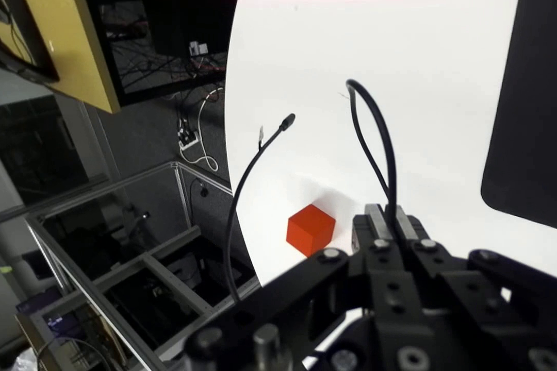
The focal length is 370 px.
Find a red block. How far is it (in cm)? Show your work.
Location: (310, 233)
Endpoints: (295, 248), (323, 211)
Apparent span = sqrt((323 - 295)**2 + (248 - 211)**2) = 46 px
Real span ~ 7.1 cm
Distance from the camera = focal length * real span / apparent span = 370 * 7.1 / 46 = 57.1 cm
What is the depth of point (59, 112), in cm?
433.0
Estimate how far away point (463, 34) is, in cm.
32.6
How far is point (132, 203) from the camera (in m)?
4.46
